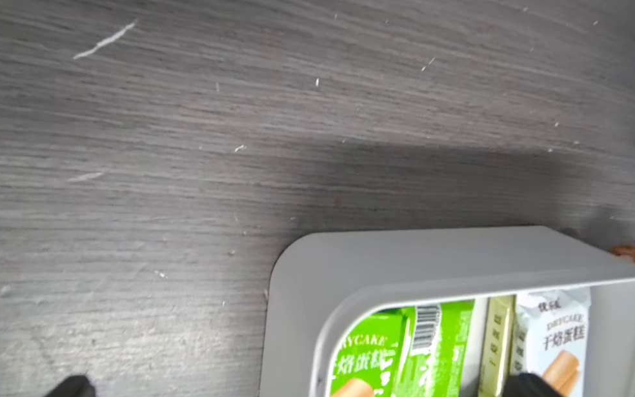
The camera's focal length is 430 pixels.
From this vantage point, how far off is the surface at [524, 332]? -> 23.0cm
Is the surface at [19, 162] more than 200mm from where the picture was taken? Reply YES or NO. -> NO
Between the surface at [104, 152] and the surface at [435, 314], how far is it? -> 16.3cm
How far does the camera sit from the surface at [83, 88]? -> 14.4cm
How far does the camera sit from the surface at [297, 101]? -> 18.1cm
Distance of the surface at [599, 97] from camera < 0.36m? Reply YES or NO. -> YES
